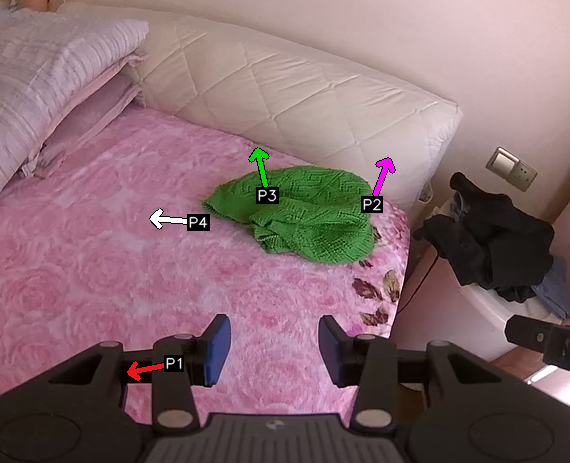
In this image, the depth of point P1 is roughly 8 cm.
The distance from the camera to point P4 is 64 cm.
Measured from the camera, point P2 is 79 cm away.
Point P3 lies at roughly 85 cm from the camera.
